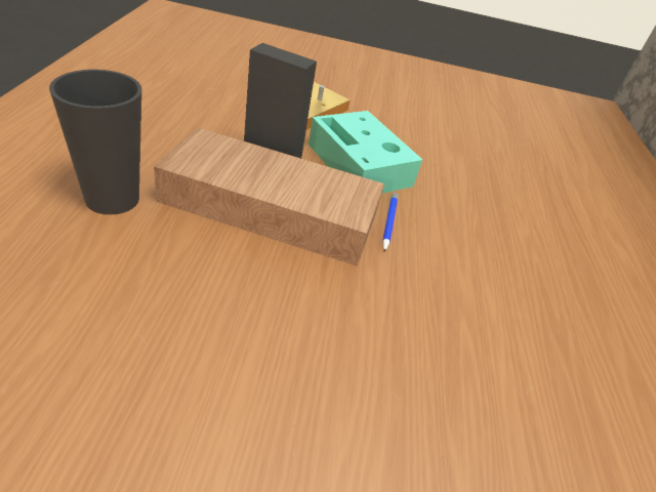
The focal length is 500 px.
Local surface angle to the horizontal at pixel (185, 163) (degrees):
0°
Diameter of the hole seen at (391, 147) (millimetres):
21 mm
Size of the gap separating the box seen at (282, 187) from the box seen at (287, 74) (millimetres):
11 mm
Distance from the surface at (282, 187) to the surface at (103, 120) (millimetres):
157 mm
